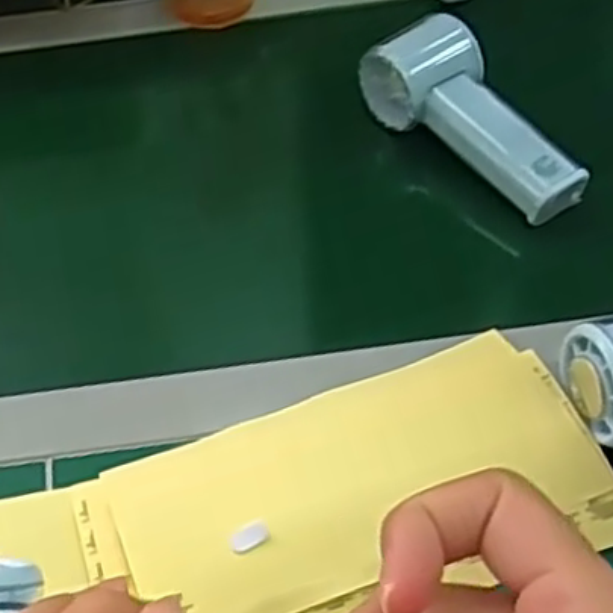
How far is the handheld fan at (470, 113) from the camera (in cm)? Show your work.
Edge pixels: (391, 36), (544, 222)
Actual size ≈ 14.6 cm
Apparent size = sqrt((544 - 391)^2 + (222 - 36)^2) = 241 px
Focal length ≈ 930 px
Depth = focal length * actual size / apparent size = 930 * 14.6 / 241 = 56.3 cm
